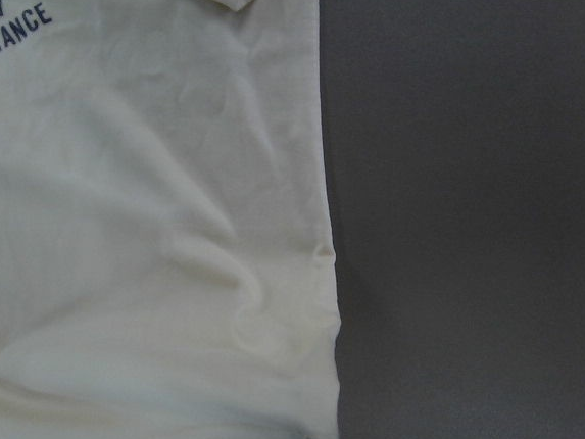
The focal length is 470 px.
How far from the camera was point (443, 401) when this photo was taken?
22.3 cm

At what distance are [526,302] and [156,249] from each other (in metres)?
0.174

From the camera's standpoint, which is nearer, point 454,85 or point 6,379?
point 454,85

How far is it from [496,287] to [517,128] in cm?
7.2

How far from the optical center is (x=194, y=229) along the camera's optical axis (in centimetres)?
22.4

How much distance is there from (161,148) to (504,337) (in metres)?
0.182

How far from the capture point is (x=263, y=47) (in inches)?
8.42

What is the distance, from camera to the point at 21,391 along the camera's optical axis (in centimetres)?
23.2

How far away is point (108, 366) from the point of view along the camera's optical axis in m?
0.225

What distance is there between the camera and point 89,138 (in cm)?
22.6

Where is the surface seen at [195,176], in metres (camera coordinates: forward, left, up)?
(0.222, 0.046, 0.020)

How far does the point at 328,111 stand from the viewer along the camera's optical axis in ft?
0.710

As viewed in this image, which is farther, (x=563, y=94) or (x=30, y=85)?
(x=30, y=85)

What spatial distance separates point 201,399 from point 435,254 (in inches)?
4.94

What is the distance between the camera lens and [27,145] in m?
0.230

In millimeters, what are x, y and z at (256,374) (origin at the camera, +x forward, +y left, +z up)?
(210, 16, -69)

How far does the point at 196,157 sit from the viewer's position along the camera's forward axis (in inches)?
8.73

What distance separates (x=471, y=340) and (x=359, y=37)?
148 mm

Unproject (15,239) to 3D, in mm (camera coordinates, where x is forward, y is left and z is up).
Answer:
(235, 138, -10)

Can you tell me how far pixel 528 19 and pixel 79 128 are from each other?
210mm
